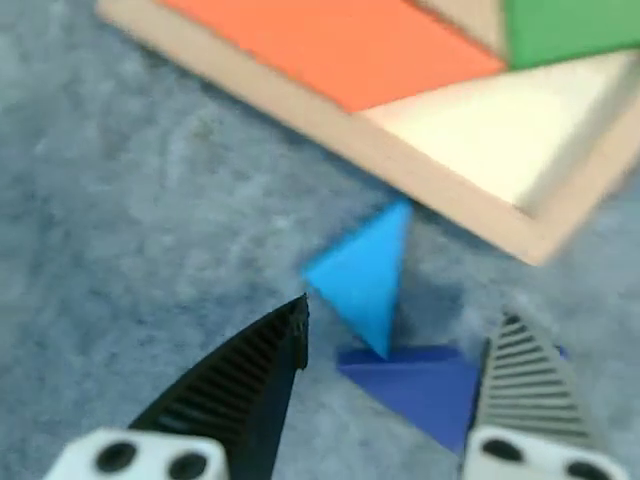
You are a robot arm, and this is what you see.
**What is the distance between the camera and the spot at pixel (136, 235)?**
Approx. 0.134 m.

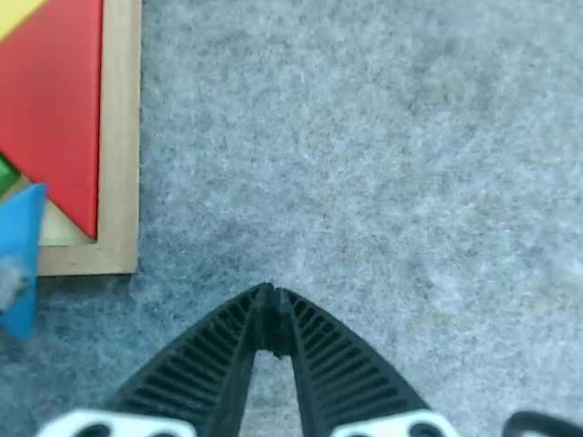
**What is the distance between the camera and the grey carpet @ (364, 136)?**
Approx. 0.145 m.

